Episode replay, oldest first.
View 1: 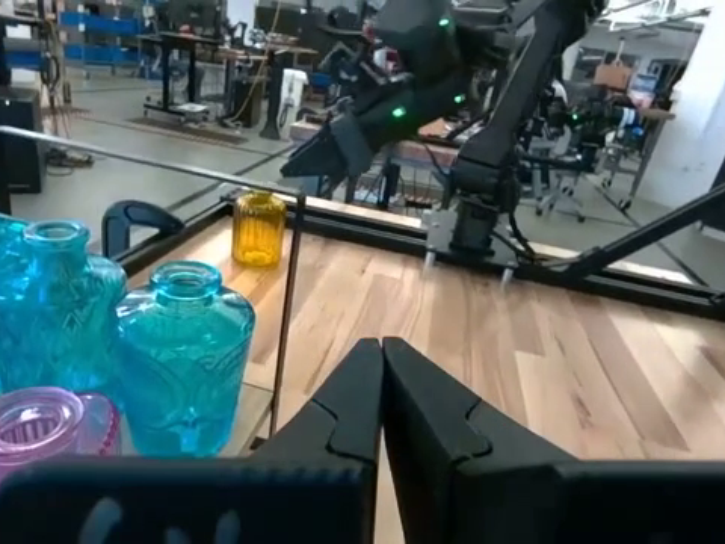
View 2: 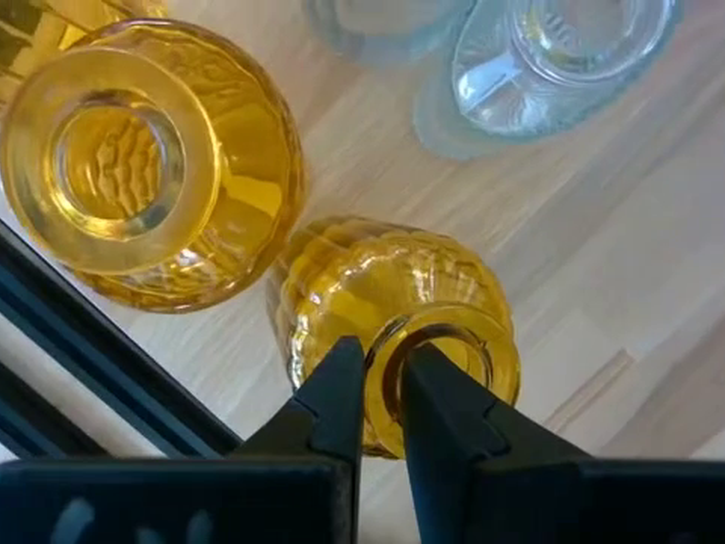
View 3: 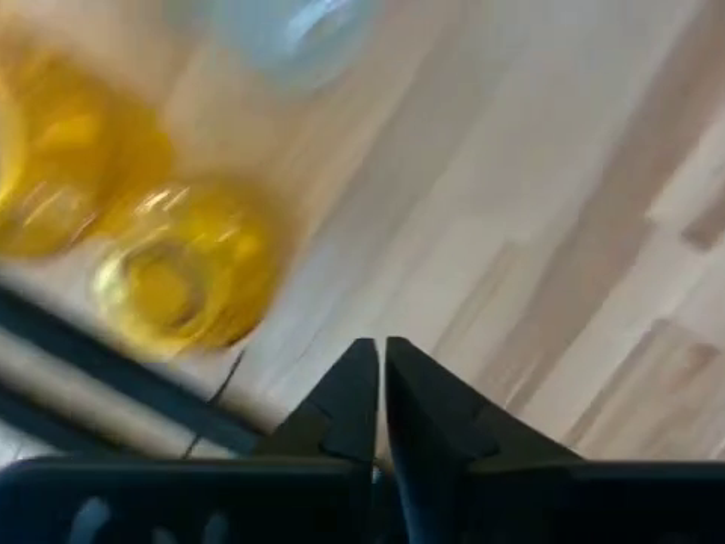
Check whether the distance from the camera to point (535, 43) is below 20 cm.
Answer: Nope
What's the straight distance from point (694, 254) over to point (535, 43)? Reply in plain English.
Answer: approx 14.7 cm
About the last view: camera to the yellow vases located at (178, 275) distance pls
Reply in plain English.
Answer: About 22.9 cm from the camera.
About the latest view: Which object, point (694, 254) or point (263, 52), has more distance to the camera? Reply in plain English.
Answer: I think point (694, 254).
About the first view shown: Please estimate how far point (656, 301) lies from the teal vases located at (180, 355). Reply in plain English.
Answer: roughly 65.6 cm
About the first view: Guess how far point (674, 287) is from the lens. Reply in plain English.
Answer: Close to 70.1 cm.
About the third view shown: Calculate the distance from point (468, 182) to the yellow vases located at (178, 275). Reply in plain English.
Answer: About 15.8 cm.
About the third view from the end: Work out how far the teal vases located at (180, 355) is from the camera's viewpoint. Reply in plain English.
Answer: 21.5 cm from the camera.
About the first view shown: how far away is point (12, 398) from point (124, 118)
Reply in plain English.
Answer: Roughly 563.5 cm.
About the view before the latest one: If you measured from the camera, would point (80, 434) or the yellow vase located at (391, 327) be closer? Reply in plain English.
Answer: The yellow vase located at (391, 327) is closer to the camera.
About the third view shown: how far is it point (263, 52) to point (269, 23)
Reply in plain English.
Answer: Around 1.2 cm, point to point.
